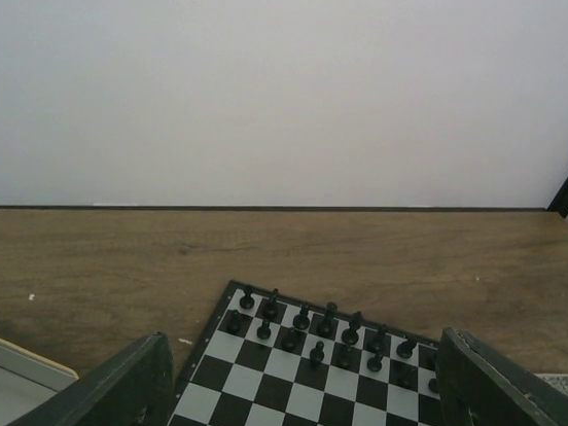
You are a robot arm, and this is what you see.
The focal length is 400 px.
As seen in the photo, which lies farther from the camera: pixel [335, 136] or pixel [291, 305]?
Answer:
Pixel [335, 136]
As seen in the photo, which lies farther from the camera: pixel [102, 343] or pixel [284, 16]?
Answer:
Pixel [284, 16]
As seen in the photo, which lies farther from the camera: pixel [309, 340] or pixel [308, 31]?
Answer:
Pixel [308, 31]
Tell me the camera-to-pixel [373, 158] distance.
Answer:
67.8 centimetres
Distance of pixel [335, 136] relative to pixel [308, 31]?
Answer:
16.8 centimetres
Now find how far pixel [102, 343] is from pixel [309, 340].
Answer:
21.8 centimetres
